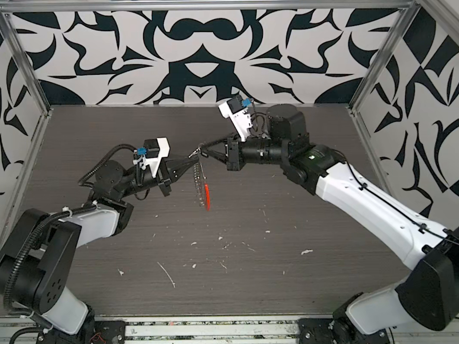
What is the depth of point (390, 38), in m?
1.05
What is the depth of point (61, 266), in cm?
47.9
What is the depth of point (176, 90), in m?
1.23
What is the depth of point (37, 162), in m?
1.11
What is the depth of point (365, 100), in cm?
123.2
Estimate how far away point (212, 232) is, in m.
0.93
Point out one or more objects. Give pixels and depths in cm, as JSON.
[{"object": "aluminium frame back crossbar", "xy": [401, 3], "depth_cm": 96.5}, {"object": "aluminium frame front rail", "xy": [166, 339], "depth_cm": 76.5}]
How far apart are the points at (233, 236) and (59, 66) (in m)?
0.82
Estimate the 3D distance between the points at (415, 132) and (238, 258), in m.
0.64
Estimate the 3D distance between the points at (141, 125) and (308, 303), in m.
0.79
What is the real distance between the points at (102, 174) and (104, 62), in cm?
60.0
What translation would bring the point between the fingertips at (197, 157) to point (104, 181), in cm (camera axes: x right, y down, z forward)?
-18.7, 4.2, -9.9
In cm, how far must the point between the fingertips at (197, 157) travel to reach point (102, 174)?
21.7
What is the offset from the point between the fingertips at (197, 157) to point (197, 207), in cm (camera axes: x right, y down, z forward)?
0.7, 16.2, 22.5
